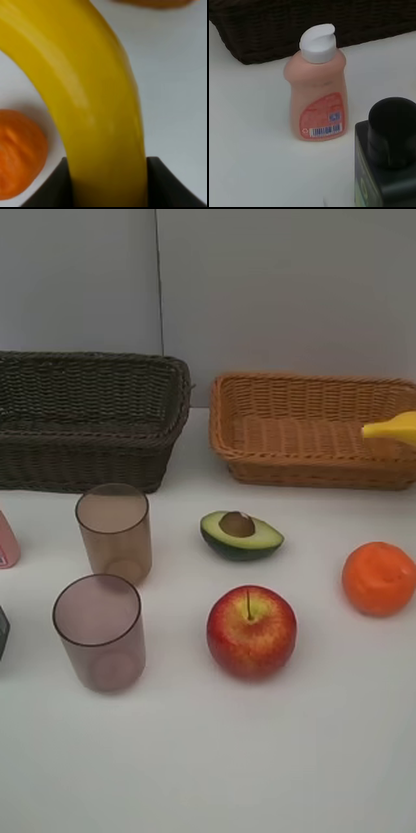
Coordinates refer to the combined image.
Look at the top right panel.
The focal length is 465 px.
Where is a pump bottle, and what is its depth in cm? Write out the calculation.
Pixel: (318, 89)
Endpoints: (290, 84), (345, 81)
Size in the image = √((345 − 290)² + (84 − 81)²) = 55 px
Physical size ≈ 4.8 cm
Distance = focal length × physical size / size in the image = 465 × 4.8 / 55 = 40.6 cm
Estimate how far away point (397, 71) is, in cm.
50.3
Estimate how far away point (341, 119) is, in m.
0.439
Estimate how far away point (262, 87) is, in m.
0.502
